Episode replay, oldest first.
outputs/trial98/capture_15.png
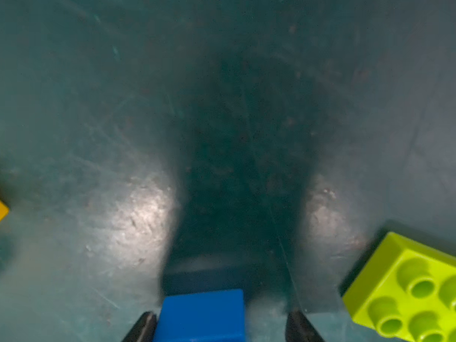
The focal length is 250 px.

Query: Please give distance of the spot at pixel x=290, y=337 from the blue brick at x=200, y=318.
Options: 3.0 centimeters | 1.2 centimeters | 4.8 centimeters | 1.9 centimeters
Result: 3.0 centimeters
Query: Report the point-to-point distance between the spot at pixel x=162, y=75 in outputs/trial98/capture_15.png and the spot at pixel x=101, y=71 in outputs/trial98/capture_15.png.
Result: 1.8 centimeters
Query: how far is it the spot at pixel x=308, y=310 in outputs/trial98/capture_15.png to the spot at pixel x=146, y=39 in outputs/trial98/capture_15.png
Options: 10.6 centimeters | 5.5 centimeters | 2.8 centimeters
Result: 10.6 centimeters
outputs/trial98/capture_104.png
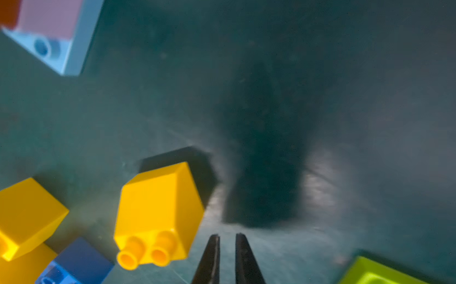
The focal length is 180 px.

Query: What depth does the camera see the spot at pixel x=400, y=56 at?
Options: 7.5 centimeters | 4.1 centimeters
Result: 7.5 centimeters
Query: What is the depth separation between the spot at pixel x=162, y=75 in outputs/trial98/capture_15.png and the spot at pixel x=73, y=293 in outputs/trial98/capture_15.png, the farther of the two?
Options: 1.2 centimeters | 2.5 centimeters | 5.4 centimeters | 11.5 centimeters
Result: 2.5 centimeters
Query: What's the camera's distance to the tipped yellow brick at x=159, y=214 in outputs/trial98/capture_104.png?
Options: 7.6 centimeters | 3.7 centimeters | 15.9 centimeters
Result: 7.6 centimeters
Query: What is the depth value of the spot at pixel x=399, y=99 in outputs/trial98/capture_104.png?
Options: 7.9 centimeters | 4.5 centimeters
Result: 7.9 centimeters
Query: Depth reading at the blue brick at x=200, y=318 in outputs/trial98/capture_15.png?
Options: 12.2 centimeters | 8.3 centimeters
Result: 8.3 centimeters
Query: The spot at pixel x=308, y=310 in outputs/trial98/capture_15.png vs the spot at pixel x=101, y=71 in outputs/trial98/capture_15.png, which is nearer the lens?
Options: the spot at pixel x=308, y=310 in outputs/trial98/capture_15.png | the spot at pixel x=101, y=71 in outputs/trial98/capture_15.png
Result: the spot at pixel x=101, y=71 in outputs/trial98/capture_15.png
